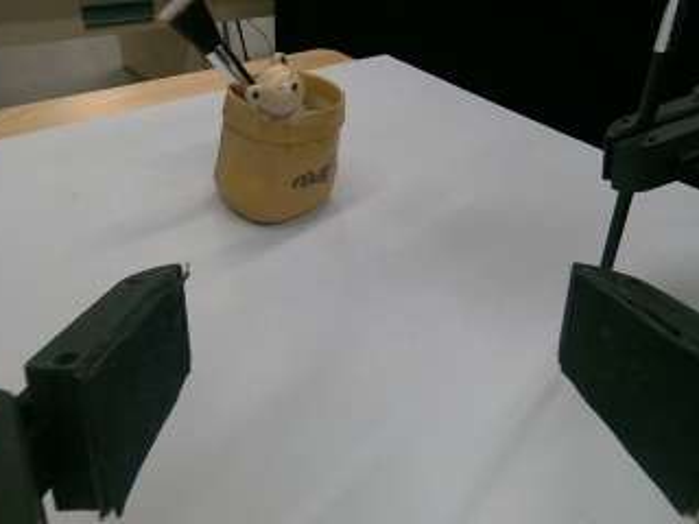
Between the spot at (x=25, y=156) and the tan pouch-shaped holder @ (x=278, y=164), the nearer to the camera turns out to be the tan pouch-shaped holder @ (x=278, y=164).
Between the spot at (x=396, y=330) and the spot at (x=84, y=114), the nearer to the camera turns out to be the spot at (x=396, y=330).
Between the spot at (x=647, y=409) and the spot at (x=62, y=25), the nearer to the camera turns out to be the spot at (x=647, y=409).
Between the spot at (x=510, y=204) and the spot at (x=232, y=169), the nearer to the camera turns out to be the spot at (x=232, y=169).
